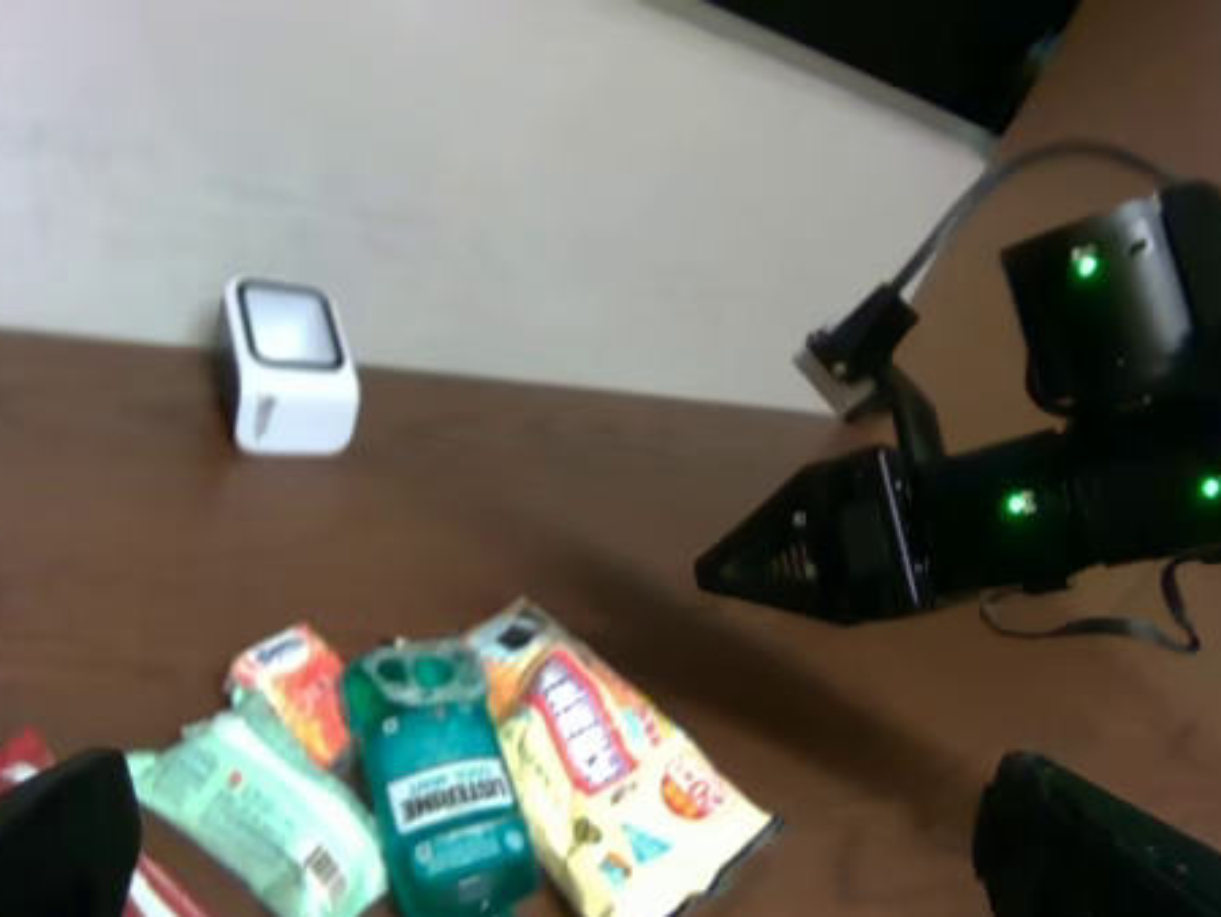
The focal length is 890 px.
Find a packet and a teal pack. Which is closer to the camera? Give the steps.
Packet: pixel (644, 826), depth ≈ 43.8 cm
Teal pack: pixel (451, 826), depth ≈ 39.7 cm
Depths: 39.7 < 43.8
Closer: teal pack
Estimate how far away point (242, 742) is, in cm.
39.6
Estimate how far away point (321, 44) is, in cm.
63.0
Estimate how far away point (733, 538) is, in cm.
38.7
